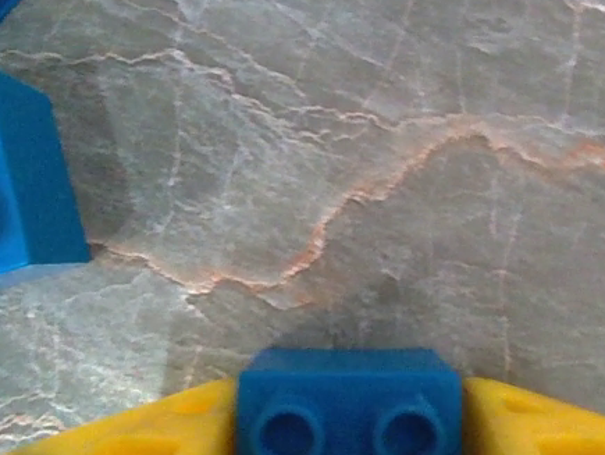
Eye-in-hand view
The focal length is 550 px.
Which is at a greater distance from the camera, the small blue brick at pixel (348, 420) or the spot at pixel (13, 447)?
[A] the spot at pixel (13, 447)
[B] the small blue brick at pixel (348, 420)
[A] the spot at pixel (13, 447)
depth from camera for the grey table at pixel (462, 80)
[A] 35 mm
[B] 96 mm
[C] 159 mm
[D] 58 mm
[B] 96 mm
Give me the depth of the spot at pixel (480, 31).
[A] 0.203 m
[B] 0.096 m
[B] 0.096 m
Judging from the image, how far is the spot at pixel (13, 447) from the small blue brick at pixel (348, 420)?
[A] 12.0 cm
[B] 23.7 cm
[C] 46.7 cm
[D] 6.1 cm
[D] 6.1 cm
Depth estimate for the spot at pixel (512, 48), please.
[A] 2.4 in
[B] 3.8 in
[B] 3.8 in
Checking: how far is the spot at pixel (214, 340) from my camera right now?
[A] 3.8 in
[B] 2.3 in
[A] 3.8 in
